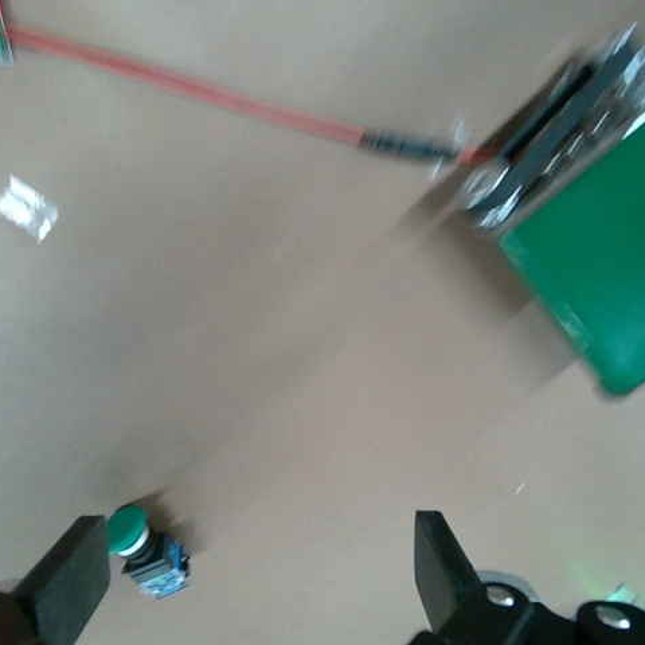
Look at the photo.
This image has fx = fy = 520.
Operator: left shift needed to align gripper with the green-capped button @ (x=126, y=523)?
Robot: yes
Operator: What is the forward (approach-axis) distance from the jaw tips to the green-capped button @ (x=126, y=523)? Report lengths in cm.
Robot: 22.2
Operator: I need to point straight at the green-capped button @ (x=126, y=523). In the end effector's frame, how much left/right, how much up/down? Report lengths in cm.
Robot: 12.0 left, then 10.6 down
